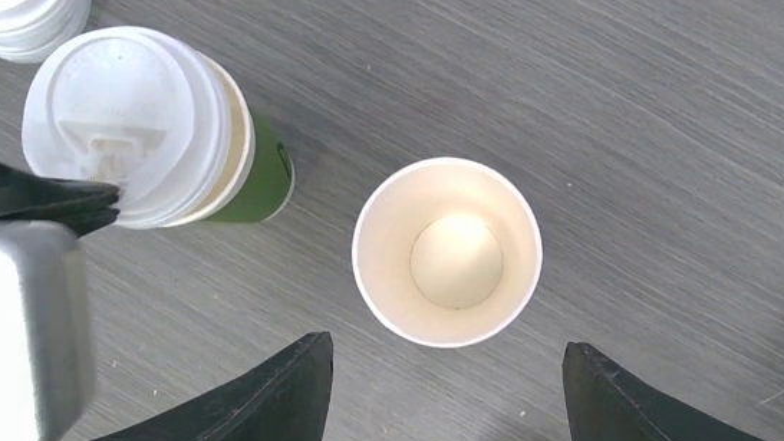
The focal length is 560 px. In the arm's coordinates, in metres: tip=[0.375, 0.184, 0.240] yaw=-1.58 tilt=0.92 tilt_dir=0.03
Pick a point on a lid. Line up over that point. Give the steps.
Lid: pixel (111, 114)
Spot straight below the gripper: (460, 336)
Gap right in the image: about -0.152 m
Gap up in the image: about 0.096 m
Image right, in the arm's axes = (cos(yaw), sin(yaw)) = (cos(-1.58), sin(-1.58)) = (-0.009, -1.000)
Image up, in the arm's axes = (-sin(yaw), cos(yaw)) = (1.000, -0.009)
Move = gap right * image right + gap up * image up = -0.152 * (-0.009, -1.000) + 0.096 * (1.000, -0.009) = (0.097, 0.151) m
Goal = tip + move = (0.375, 0.184) + (0.097, 0.151) = (0.472, 0.335) m
Length of the move = sqrt(0.097^2 + 0.151^2) = 0.179 m
Lined up before the move (within 0.02 m)? 0.179 >= 0.02, so no
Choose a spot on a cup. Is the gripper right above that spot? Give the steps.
Cup: pixel (445, 243)
Spot straight below the gripper: (460, 336)
Gap right in the image: about -0.014 m
Gap up in the image: about 0.057 m
Image right, in the arm's axes = (cos(yaw), sin(yaw)) = (cos(-1.58), sin(-1.58)) = (-0.009, -1.000)
Image up, in the arm's axes = (-sin(yaw), cos(yaw)) = (1.000, -0.009)
Move = gap right * image right + gap up * image up = -0.014 * (-0.009, -1.000) + 0.057 * (1.000, -0.009) = (0.057, 0.013) m
Goal = tip + move = (0.375, 0.184) + (0.057, 0.013) = (0.432, 0.197) m
Length of the move = sqrt(0.057^2 + 0.013^2) = 0.058 m
Lined up (within 0.02 m)? 0.058 >= 0.02, so no
